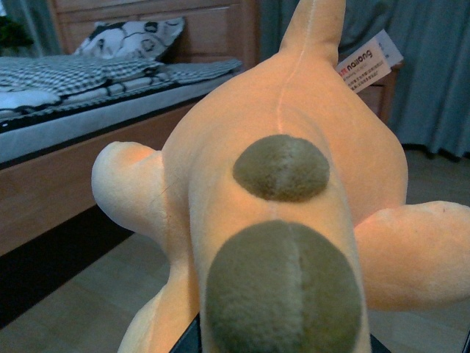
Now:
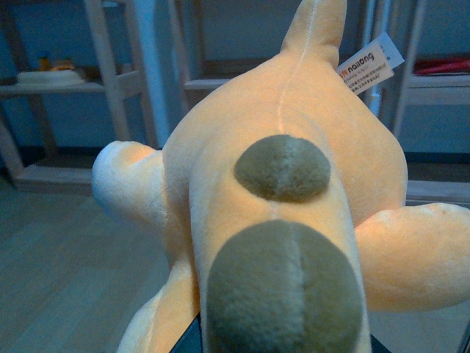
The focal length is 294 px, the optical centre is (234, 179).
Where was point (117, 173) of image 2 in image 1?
[115, 173]
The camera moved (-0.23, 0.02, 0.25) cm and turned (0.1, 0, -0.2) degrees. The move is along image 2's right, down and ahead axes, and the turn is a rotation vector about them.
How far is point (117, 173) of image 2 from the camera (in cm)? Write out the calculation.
Same point in image 1: (115, 173)
Lens distortion: small
Corrected for the turn = (115, 173) rotated by (-0.1, 0, 0.2) degrees = (115, 173)
Disparity in x = 115 - 117 = -2 px, too small to triangulate
Depth by eye ~ 14.2 cm
